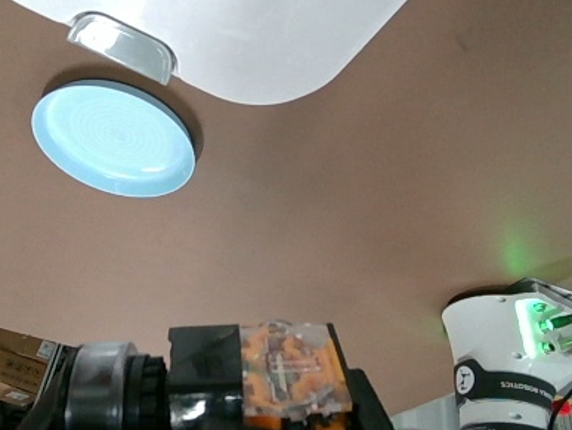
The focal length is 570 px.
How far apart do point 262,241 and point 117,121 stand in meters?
0.277

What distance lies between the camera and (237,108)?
1.940ft

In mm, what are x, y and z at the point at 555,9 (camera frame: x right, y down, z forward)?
(214, -164, 459)

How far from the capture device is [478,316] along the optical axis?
32.39 inches

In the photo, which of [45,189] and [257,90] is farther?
[45,189]

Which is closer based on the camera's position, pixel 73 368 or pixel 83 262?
pixel 73 368

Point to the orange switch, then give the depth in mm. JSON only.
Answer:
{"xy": [287, 376], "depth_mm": 136}

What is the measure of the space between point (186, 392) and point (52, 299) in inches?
41.32

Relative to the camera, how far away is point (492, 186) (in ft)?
2.138

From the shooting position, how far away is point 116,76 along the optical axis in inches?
22.52

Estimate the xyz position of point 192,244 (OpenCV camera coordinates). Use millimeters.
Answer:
(-138, 43, 840)

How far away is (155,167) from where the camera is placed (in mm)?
691

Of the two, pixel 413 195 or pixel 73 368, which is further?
pixel 413 195

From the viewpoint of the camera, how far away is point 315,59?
1.095 ft

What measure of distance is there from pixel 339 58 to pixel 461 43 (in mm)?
211

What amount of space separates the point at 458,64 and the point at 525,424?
476 mm

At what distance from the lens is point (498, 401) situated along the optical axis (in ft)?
2.488

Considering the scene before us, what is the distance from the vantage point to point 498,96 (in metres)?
0.541
